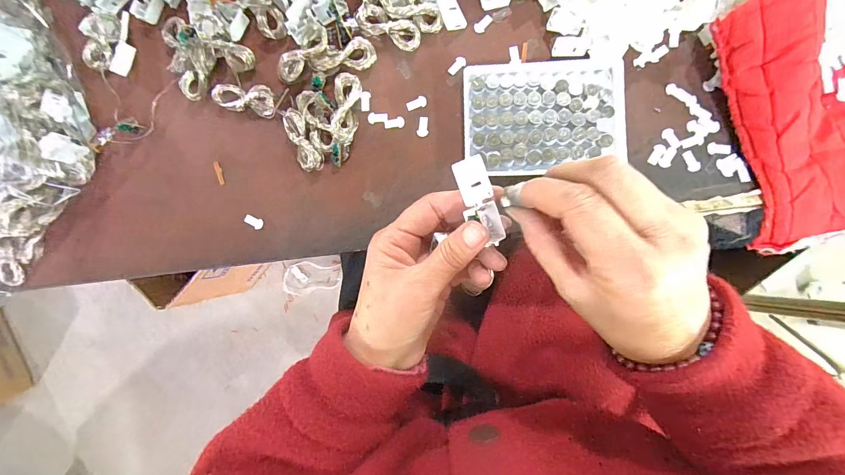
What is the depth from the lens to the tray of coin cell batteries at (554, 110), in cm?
29.9
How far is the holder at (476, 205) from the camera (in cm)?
22.4
